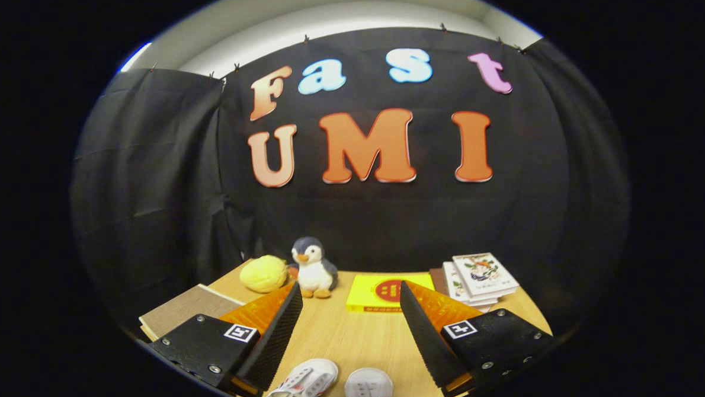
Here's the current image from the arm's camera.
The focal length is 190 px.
Does the spot at pixel (x=256, y=130) or the flat yellow box near (x=372, y=295) sit farther from the camera? Tell me briefly.

It would be the spot at pixel (x=256, y=130).

Depth to the spot at pixel (x=385, y=278), please. (Unit: centimetres) Tell me briefly.

Roughly 56.0 cm.

Can you see whether the spot at pixel (x=256, y=98) or the spot at pixel (x=513, y=234) is farther from the camera? Tell me briefly.

I'd go with the spot at pixel (x=256, y=98).

Is the spot at pixel (x=237, y=131) farther from the camera than the spot at pixel (x=428, y=263)?

Yes

Please estimate how far the spot at pixel (x=256, y=130) lies from the flat yellow box near (x=372, y=295). (Unit: centimetres) Tell me briefly.

Around 100.2 cm, point to point.

